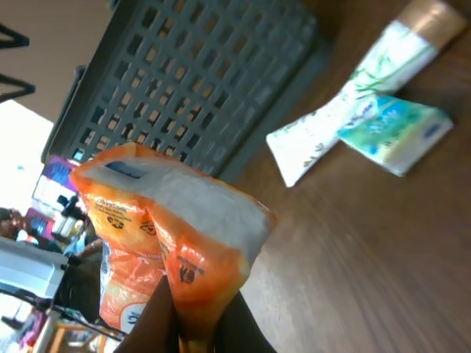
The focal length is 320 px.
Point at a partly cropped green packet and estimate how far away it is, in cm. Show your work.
Position in the image: (395, 127)
Edge pixels: (372, 159), (414, 103)
Size in pixels = sqrt((414 - 372)^2 + (159 - 103)^2) = 70 px
Physical size: about 5.3 cm
Distance = focal length * physical size / size in pixels = 320 * 5.3 / 70 = 24.2 cm
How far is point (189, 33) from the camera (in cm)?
40.5
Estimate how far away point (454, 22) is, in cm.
24.9
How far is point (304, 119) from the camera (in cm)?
34.7
